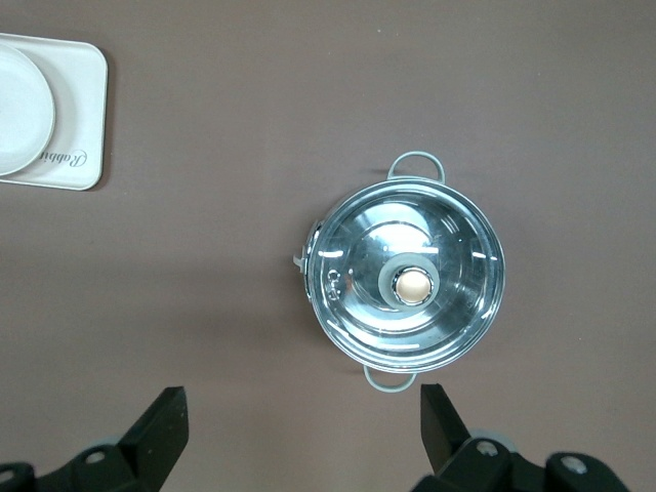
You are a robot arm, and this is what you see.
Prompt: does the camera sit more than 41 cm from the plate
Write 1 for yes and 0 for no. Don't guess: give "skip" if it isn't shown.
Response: 1

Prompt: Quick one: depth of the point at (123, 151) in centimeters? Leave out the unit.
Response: 61.1

